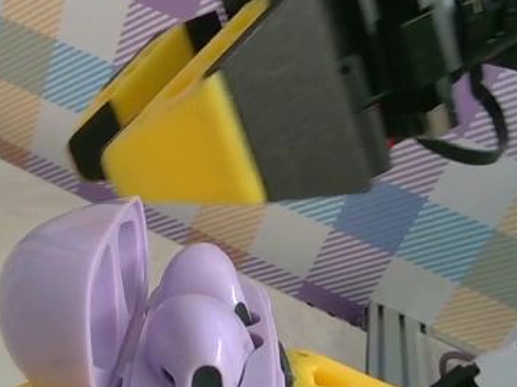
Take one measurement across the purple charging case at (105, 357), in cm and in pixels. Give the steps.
True size ≈ 3.2 cm
Endpoints: (12, 357), (278, 357)
Size in the image = 278 - 12 = 266 px
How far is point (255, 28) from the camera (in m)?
0.134
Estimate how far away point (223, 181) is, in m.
0.138
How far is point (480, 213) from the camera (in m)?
0.688
